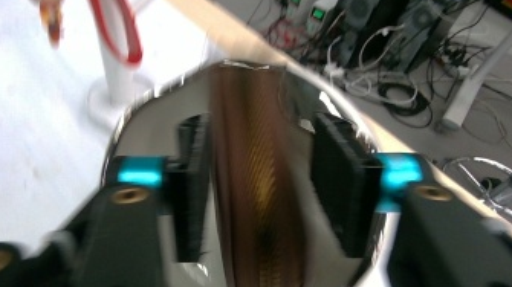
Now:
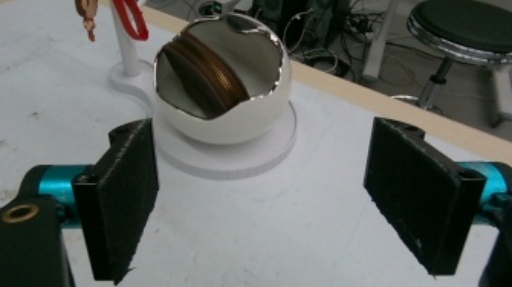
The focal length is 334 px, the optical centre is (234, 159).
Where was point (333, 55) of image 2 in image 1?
[414, 86]
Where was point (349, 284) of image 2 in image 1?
out of view
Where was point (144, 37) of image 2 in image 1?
[136, 61]
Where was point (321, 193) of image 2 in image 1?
out of view
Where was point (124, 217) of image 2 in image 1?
on the gripper
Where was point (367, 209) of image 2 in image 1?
out of view
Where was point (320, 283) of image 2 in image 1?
out of view
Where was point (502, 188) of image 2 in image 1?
on the gripper
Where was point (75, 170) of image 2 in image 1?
on the gripper
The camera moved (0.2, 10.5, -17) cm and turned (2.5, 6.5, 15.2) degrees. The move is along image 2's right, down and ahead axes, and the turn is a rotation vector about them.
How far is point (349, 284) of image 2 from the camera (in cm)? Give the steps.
In image 1: out of view, so can't triangulate
Depth ≈ 26.8 cm
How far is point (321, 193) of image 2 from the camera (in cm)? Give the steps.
In image 1: out of view, so can't triangulate
Depth ≈ 32.9 cm
